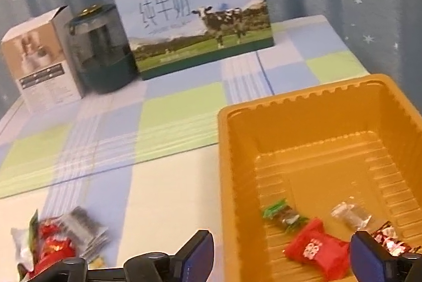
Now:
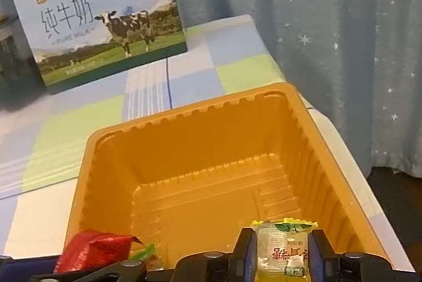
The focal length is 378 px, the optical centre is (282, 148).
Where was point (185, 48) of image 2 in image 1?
[272, 42]
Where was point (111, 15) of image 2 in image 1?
[207, 10]
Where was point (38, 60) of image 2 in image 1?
[133, 47]
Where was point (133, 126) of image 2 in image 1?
[259, 104]
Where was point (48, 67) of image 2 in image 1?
[143, 55]
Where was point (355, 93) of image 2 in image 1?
[410, 90]
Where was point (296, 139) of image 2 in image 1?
[397, 117]
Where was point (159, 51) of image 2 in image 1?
[248, 44]
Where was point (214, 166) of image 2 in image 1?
[323, 140]
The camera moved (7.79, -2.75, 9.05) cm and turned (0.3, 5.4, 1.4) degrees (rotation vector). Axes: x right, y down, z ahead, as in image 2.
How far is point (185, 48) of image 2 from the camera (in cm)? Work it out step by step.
Same point in image 1: (272, 42)
Lens distortion: too large to triangulate
Depth ≈ 63.4 cm
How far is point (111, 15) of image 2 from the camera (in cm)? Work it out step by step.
Same point in image 1: (207, 10)
Lens distortion: too large to triangulate
Depth ≈ 55.8 cm
